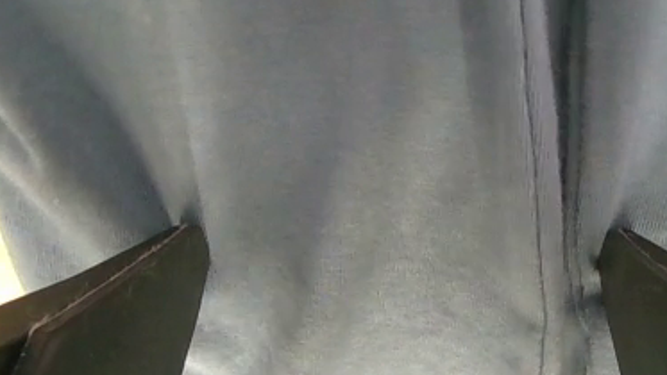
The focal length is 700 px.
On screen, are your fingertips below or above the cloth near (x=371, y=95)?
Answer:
The fingertips appear below the cloth near (x=371, y=95) in the shot.
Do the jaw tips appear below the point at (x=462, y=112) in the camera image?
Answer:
Yes.
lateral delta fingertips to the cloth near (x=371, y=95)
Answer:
4mm left or so.
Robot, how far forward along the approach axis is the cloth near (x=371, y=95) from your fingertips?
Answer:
Around 12mm to go.
